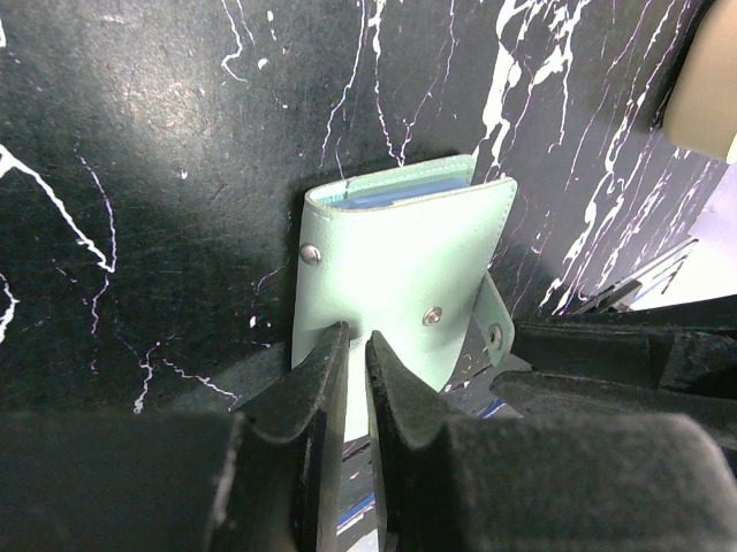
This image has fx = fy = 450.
does the tool need to go right to center on the soft sage-green folding card holder @ 405,259
Write 1 for yes and 0 for no. 1
what is distance of the soft sage-green folding card holder @ 405,259 to the camera
Roughly is fine. 14 centimeters
